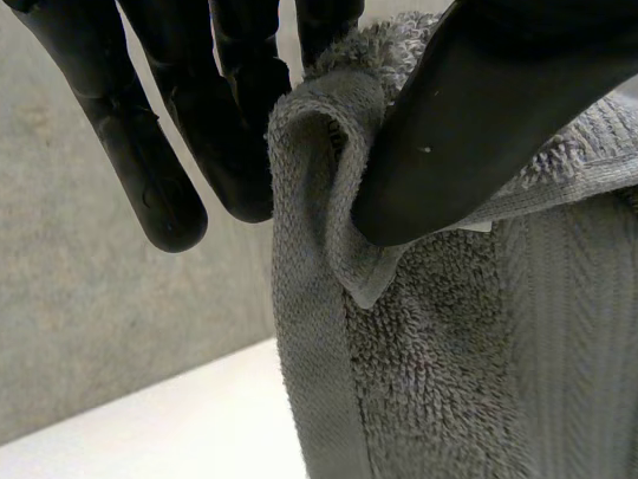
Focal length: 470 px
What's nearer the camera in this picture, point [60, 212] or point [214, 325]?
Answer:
point [60, 212]
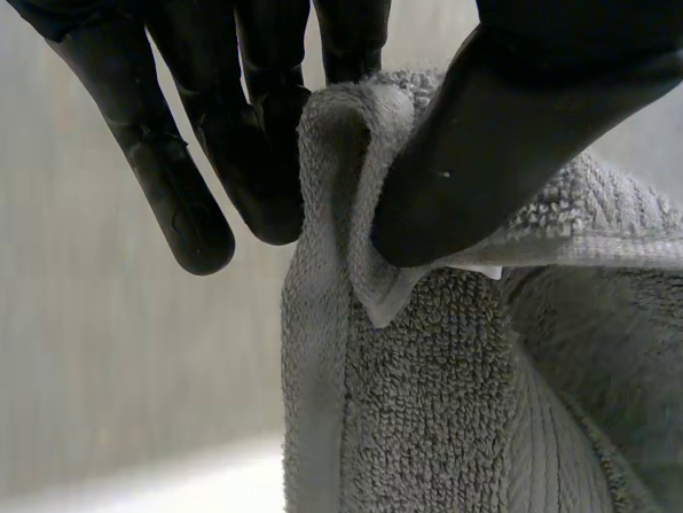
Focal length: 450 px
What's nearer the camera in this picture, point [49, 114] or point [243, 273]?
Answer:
point [49, 114]
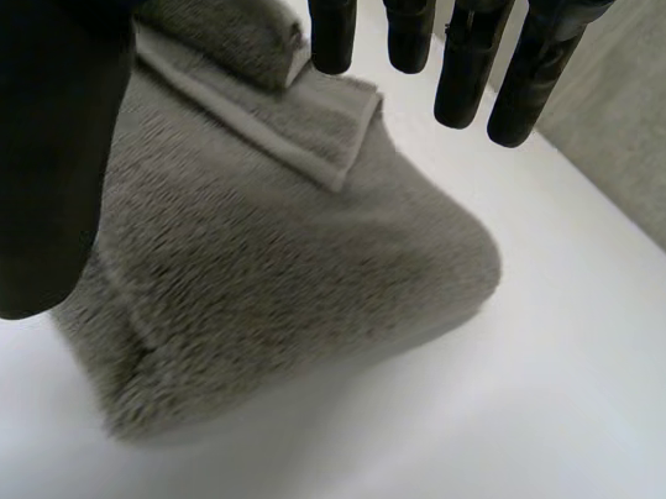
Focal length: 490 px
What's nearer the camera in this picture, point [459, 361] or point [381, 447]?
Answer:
point [381, 447]
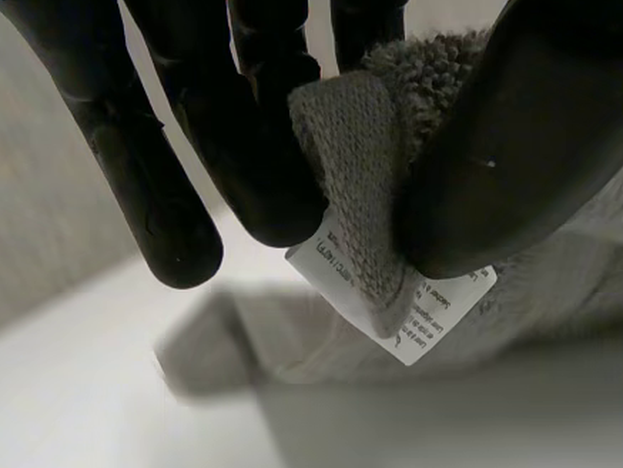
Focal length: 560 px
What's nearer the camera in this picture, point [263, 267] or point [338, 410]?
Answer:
point [338, 410]
